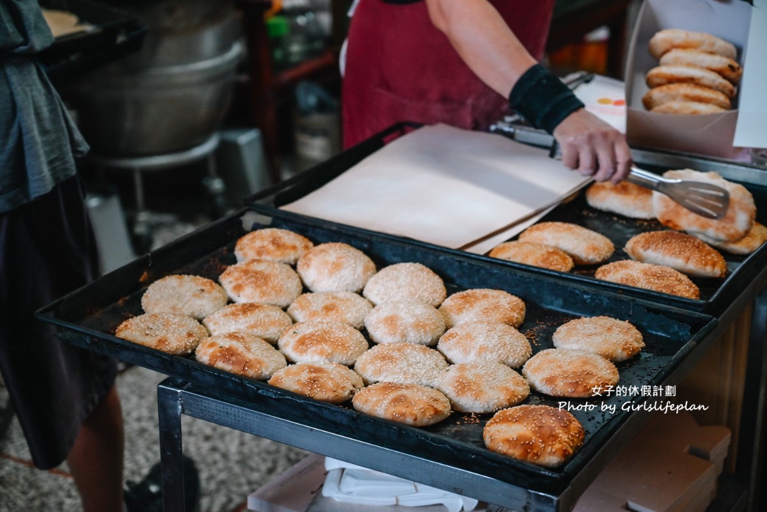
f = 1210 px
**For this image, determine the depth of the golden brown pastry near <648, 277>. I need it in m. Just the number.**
1.27

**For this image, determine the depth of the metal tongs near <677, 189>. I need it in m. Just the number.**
1.35

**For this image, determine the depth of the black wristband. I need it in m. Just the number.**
1.33

